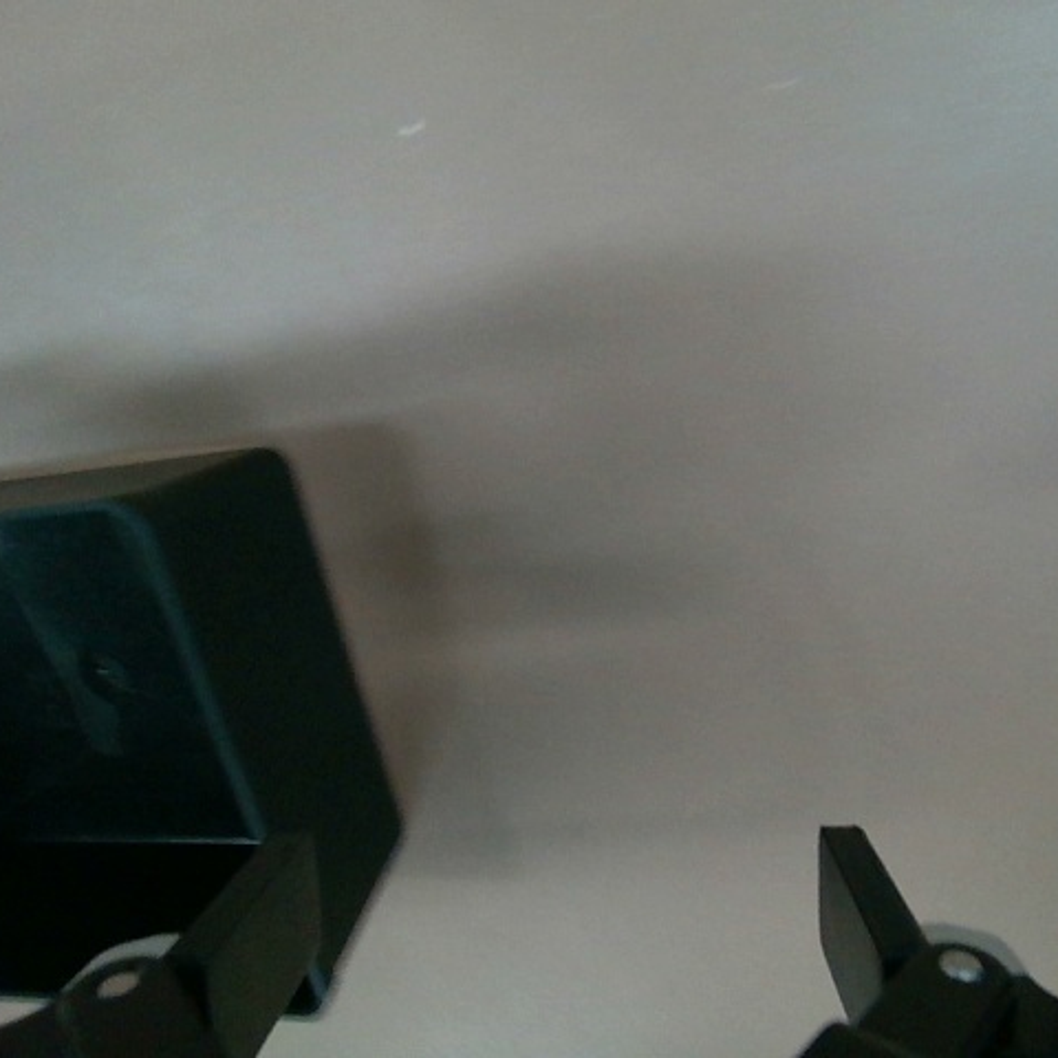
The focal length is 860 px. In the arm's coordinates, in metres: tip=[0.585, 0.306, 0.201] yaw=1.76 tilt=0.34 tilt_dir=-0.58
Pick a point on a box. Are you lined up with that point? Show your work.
Box: pixel (115, 684)
Where the gripper would land: (713, 506)
Gap right in the picture ≈ -0.276 m
Gap up in the picture ≈ -0.095 m
Picture right, in the arm's axes = (cos(yaw), sin(yaw)) = (cos(1.76), sin(1.76)) = (-0.188, 0.982)
Picture up, in the arm's axes = (-sin(yaw), cos(yaw)) = (-0.982, -0.188)
Move = gap right × picture right + gap up × picture up = -0.276 × (-0.188, 0.982) + (-0.095) × (-0.982, -0.188) = (0.145, -0.253) m
Target = tip + move = (0.585, 0.306) + (0.145, -0.253) = (0.730, 0.053) m
Length of the move = √(0.145² + (-0.253)²) = 0.292 m
Lined up (within 0.02 m)? 0.292 ≥ 0.02, so no
